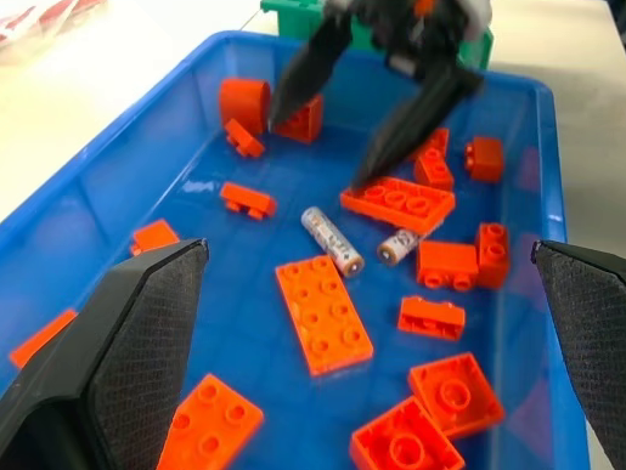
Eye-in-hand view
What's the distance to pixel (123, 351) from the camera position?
2.6 in
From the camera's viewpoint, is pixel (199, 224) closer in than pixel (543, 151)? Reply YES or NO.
NO
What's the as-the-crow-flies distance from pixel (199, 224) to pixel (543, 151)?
7.8 in
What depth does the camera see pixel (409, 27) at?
9.0 in
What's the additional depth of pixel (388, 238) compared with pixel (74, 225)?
1.7 in
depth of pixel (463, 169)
12.5 in
